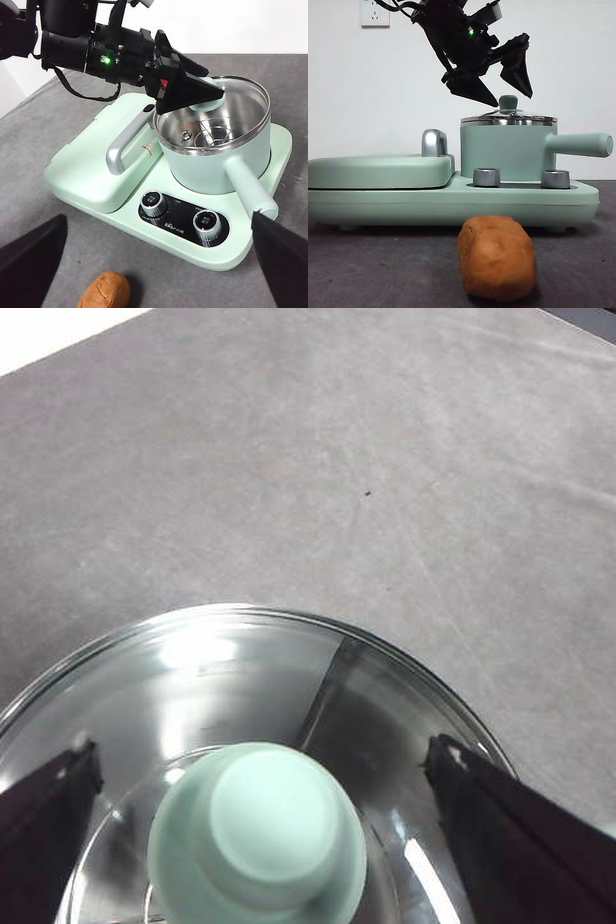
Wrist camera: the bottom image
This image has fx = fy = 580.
The arm's lateral step to align the jaws with the knob at (258, 833) is 0.2 centimeters to the left.
The knob at (258, 833) sits 11.5 centimeters from the camera.
